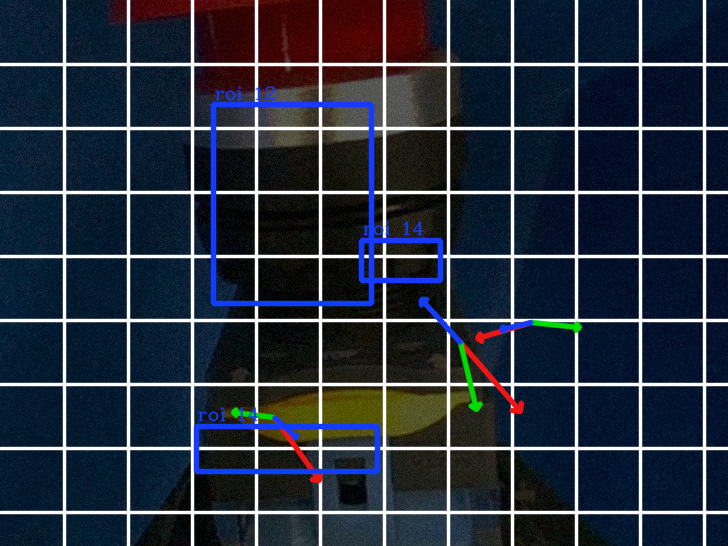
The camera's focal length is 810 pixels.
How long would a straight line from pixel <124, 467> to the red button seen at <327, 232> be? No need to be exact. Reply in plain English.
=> Close to 270 mm.
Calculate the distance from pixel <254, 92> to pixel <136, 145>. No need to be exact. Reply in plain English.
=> Just about 311 mm.
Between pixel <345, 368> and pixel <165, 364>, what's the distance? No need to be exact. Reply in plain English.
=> 277 mm
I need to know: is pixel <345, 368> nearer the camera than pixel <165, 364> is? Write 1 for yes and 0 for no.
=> 1
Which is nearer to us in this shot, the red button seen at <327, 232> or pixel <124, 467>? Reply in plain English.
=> The red button seen at <327, 232>, by the look of it.
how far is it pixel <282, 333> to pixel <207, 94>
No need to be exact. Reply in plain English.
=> Around 24 mm.
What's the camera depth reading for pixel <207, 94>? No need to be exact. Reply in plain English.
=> 73 mm from the camera.
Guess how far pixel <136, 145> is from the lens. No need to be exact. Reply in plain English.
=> It's roughly 363 mm from the lens.
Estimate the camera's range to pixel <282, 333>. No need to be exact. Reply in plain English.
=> 79 mm, roughly.
